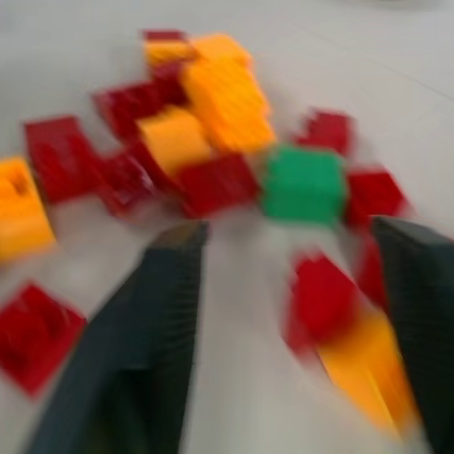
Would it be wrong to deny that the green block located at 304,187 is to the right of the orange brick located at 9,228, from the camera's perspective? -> yes
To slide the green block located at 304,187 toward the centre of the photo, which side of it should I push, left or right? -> right
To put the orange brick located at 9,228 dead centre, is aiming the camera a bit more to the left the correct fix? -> yes
